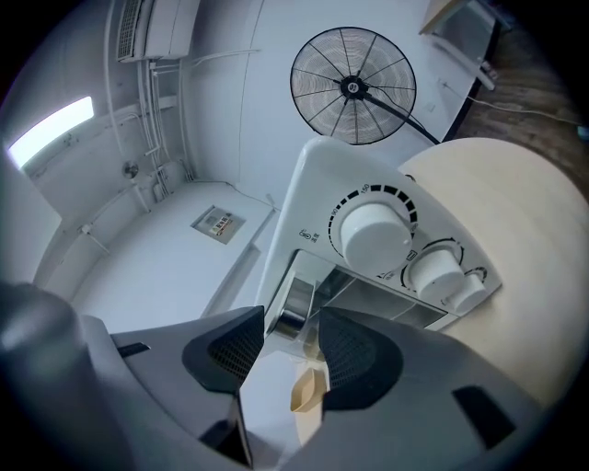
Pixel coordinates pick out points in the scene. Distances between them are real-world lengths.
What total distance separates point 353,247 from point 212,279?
1.354 metres

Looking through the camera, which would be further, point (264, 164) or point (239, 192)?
point (239, 192)

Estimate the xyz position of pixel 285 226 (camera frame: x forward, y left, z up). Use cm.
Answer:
(9.0, 0.5, 0.7)

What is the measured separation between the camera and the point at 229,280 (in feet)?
4.144

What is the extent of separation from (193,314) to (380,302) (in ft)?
4.289

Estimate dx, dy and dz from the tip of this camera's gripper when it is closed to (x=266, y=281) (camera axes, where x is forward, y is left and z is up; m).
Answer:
(0.030, 0.021, 0.008)

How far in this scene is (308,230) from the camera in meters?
0.086

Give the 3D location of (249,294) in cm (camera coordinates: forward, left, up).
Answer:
(124.3, 41.8, -54.9)

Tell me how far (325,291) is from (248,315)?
0.280ft

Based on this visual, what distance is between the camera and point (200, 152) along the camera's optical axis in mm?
1607

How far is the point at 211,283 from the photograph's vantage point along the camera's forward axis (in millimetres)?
1095

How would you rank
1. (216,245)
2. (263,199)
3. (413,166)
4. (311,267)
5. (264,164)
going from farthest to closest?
(263,199), (264,164), (216,245), (413,166), (311,267)

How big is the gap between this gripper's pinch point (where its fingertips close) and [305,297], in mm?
18

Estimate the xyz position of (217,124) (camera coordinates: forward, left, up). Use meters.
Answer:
(1.293, 0.930, 1.392)

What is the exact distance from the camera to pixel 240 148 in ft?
4.806

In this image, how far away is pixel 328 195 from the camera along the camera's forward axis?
0.233 ft

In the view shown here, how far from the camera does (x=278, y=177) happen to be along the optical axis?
1.581 meters

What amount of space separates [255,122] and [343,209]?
1722 mm

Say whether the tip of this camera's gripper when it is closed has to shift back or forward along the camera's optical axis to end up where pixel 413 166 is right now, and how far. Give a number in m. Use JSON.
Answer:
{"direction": "forward", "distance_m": 0.235}

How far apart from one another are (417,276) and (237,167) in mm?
2038

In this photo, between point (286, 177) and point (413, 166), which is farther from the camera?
point (286, 177)

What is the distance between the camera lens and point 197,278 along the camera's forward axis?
108.6cm

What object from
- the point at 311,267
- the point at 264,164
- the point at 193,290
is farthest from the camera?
the point at 264,164

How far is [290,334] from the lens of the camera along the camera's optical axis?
0.095 m

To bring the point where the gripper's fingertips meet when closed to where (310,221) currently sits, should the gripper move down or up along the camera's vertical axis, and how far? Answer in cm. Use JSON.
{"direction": "up", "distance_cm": 6.3}

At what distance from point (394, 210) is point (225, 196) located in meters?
2.099

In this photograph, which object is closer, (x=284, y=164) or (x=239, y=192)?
(x=284, y=164)
